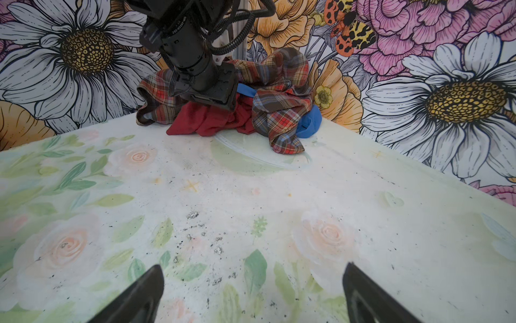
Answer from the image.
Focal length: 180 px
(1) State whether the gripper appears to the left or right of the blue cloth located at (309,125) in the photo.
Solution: left
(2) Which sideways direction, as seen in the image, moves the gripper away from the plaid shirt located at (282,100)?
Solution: left
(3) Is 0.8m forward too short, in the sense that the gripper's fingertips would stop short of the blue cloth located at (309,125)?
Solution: no
